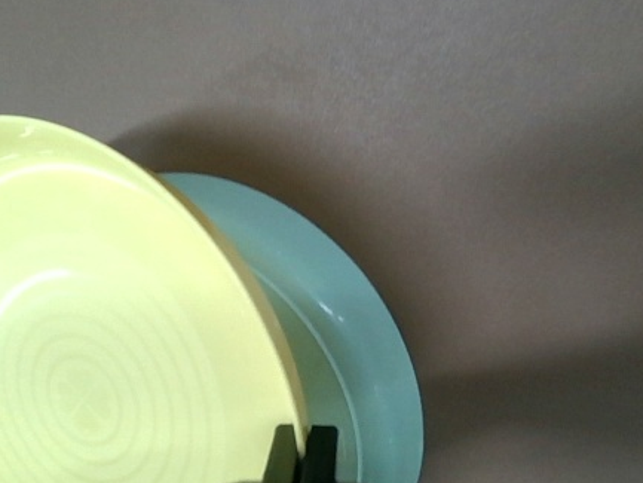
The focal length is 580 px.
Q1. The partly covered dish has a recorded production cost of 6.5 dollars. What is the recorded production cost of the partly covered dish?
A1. 6.5 dollars

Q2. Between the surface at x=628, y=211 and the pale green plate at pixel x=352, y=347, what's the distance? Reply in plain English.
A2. Close to 95 millimetres.

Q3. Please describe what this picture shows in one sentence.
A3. A robot's gripper is at the edge of a pale yellow-green plate, which partly covers a blue plate on a plain greyish-brown surface.

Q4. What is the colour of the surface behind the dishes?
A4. The surface is greyish brown.

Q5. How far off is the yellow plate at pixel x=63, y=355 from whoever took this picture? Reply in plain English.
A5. I'd say 190 millimetres.

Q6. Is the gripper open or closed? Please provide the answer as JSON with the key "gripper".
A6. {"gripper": "closed"}

